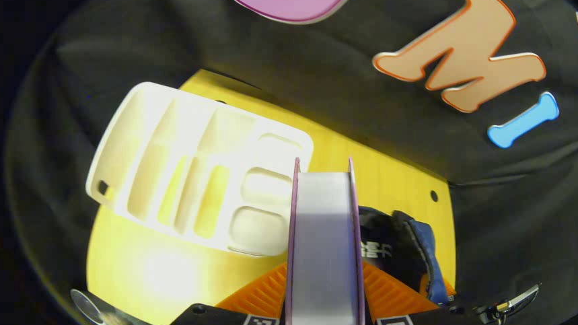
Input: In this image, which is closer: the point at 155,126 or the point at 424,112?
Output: the point at 155,126
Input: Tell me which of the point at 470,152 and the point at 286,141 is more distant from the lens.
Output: the point at 470,152
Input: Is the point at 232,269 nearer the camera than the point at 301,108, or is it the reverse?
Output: the point at 232,269
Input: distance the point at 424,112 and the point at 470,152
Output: around 29 cm
